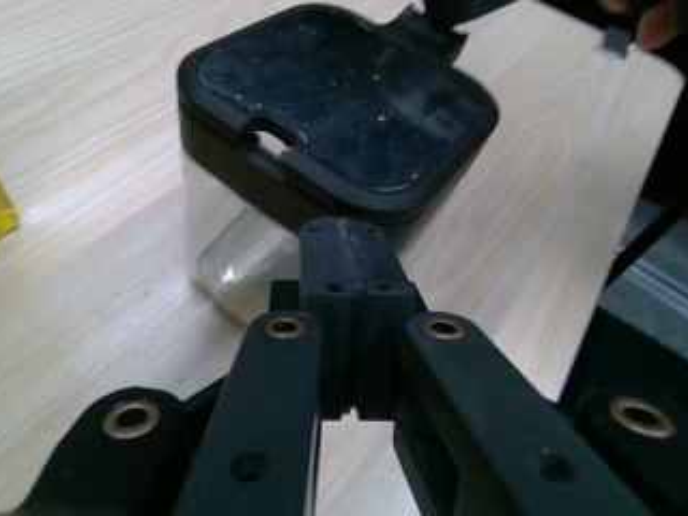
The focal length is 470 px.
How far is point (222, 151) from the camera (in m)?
0.116
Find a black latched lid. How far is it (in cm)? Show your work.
Pixel: (325, 80)
Edge pixels: (182, 118), (495, 112)
Size in pixels = sqrt((495 - 182)**2 + (118 - 112)**2) = 313 px
True size ~ 8.6 cm
Distance from the camera = focal length * true size / size in pixels = 470 * 8.6 / 313 = 12.9 cm
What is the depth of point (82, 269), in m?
0.179
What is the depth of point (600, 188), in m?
0.266
